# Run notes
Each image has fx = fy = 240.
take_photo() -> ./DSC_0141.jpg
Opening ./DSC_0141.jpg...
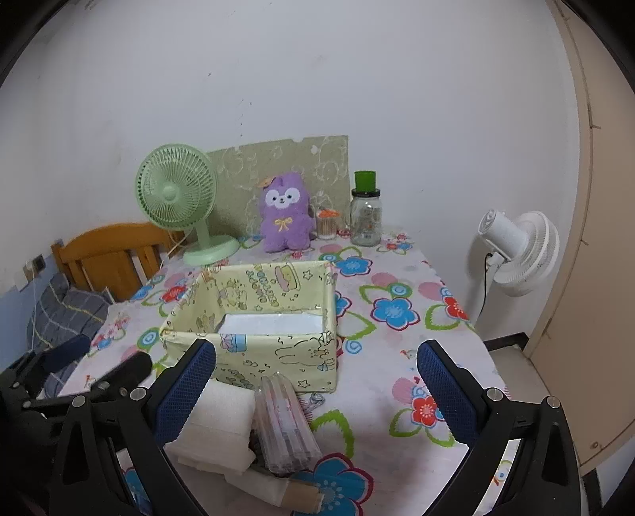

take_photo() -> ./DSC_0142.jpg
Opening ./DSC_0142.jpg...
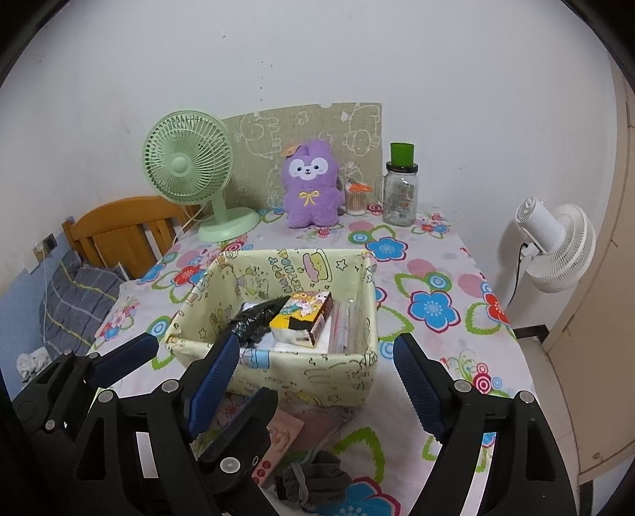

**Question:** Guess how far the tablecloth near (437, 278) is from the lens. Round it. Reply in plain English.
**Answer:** The tablecloth near (437, 278) sits 38 centimeters from the camera.

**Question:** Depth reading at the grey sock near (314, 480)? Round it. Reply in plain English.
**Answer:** The grey sock near (314, 480) sits 15 centimeters from the camera.

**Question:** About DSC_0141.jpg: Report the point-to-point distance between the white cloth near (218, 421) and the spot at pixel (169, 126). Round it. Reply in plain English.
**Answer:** The white cloth near (218, 421) and the spot at pixel (169, 126) sit about 81 centimeters from each other.

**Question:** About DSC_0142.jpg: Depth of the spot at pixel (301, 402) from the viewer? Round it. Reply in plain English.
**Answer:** As far as I can tell, the spot at pixel (301, 402) is 23 centimeters from the camera.

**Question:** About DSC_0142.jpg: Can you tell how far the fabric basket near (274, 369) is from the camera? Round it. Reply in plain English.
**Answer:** Relative to the camera, the fabric basket near (274, 369) sits at a depth of 19 centimeters.

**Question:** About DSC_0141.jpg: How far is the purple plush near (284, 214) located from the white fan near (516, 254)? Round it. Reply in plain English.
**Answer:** In the real scene, the purple plush near (284, 214) and the white fan near (516, 254) are separated by 69 centimeters, point to point.

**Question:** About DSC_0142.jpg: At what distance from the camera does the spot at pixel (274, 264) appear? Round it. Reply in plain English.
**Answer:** The distance from the camera to the spot at pixel (274, 264) comes out to 31 centimeters.

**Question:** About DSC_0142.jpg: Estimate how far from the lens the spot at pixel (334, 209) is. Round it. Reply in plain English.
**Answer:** Looking through the camera, the spot at pixel (334, 209) is about 55 centimeters away.

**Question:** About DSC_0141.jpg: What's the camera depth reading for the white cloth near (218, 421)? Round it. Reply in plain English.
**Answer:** The white cloth near (218, 421) sits 17 centimeters from the camera.

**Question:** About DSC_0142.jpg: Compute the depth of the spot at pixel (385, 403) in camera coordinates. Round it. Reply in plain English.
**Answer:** The estimated depth of the spot at pixel (385, 403) from the camera is 23 centimeters.

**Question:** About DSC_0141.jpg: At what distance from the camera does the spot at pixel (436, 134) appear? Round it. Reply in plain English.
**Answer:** The spot at pixel (436, 134) appears at a camera distance of 59 centimeters.

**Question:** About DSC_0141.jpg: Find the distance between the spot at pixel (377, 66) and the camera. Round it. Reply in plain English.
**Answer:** The spot at pixel (377, 66) appears at a camera distance of 49 centimeters.

